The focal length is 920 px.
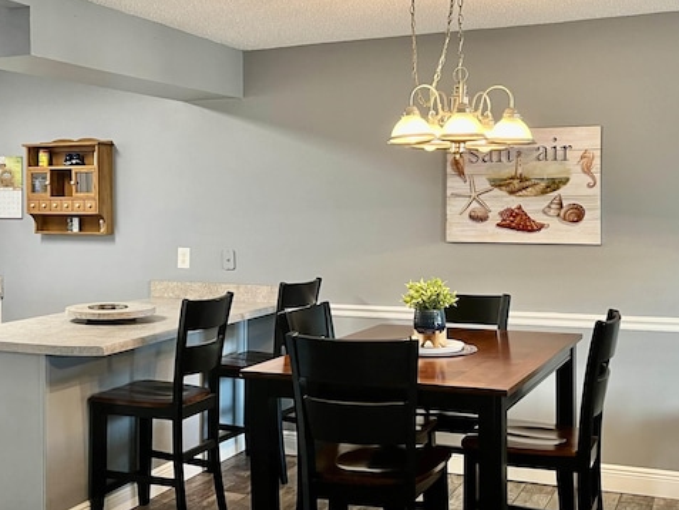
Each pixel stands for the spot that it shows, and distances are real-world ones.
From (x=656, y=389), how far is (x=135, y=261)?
295cm

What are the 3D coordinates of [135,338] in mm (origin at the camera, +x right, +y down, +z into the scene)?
(-824, 337, 3710)

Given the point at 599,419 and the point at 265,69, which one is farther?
the point at 265,69

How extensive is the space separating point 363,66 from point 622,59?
1.31m

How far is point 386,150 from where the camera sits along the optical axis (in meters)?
4.87

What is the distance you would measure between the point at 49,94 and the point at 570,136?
3120 mm

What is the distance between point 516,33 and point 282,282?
5.67 ft

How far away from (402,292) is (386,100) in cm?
102

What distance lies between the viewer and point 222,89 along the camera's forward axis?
5000 mm

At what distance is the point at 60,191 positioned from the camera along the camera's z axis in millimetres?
5579

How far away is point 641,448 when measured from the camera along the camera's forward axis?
4463mm

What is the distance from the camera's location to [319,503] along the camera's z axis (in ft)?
13.8

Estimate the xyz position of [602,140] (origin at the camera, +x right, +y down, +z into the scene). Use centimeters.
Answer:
(126, -55, 447)

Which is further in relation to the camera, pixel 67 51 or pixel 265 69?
pixel 265 69

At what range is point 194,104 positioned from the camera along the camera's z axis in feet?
17.3

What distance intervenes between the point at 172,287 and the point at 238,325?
1.86 ft

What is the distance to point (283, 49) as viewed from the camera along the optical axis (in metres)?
5.08

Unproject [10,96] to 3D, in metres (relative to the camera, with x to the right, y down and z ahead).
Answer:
(-2.07, -1.00, 5.73)

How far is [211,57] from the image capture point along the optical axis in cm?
489

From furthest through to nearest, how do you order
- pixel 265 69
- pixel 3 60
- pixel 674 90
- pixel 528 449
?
pixel 265 69 → pixel 674 90 → pixel 3 60 → pixel 528 449

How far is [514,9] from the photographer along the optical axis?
4224mm

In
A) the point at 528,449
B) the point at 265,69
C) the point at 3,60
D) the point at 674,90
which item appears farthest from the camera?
the point at 265,69
